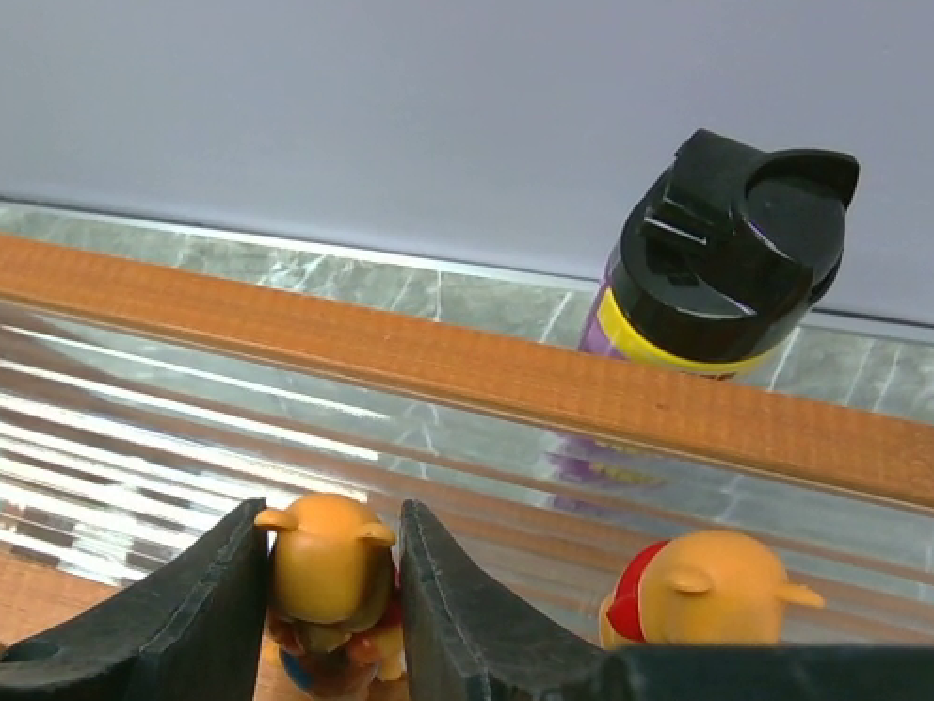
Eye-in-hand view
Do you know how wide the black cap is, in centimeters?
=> Best guess: 6.4 cm.
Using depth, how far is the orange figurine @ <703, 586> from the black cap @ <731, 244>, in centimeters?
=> approx 13.2 cm
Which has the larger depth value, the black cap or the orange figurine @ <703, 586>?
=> The black cap is more distant.
